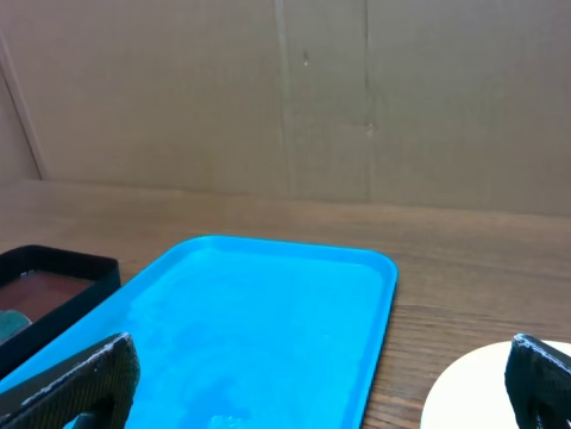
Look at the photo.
point (554, 297) depth (from camera) - 361 mm
farther one between point (121, 284) and point (453, 359) - Point (121, 284)
point (554, 297) distance from point (12, 314) - 552 mm
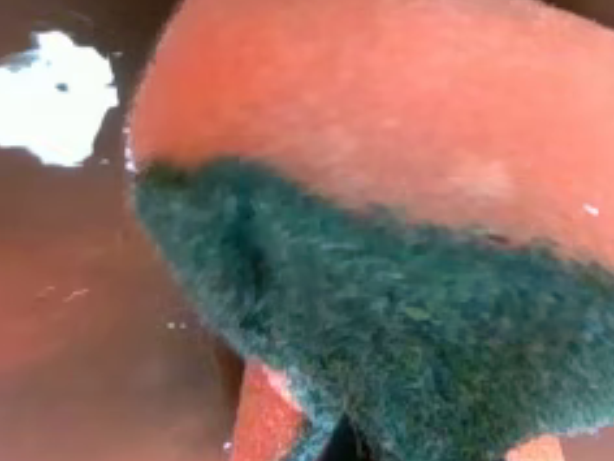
point (63, 175) depth (from camera) - 110 mm
farther one between point (76, 277) and point (300, 134) - Point (76, 277)
point (300, 134) distance from point (120, 84) - 37 mm
